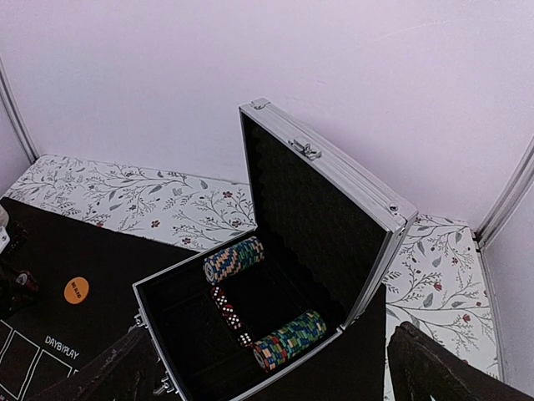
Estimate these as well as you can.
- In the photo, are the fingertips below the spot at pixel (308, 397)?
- No.
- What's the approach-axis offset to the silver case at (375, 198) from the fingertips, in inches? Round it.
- 4 inches ahead.
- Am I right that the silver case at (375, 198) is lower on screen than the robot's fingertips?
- No.
